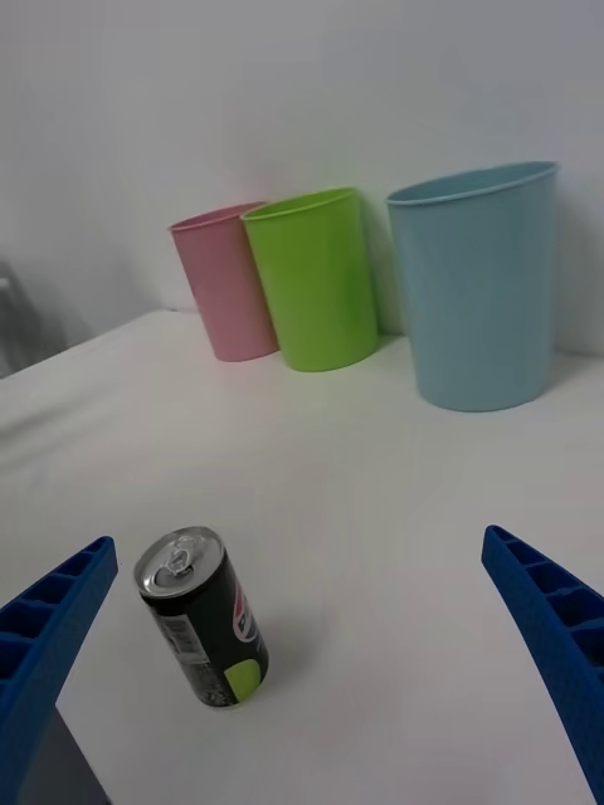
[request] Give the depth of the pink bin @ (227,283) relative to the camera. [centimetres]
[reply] 73.4 cm
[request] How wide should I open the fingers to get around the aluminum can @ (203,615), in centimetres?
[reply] 5.0 cm
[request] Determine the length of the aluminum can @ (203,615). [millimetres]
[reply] 112 mm
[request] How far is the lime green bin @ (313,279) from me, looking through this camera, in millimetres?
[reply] 635 mm
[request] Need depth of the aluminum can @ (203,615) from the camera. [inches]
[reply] 10.4 in
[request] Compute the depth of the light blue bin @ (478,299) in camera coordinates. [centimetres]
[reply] 46.1 cm
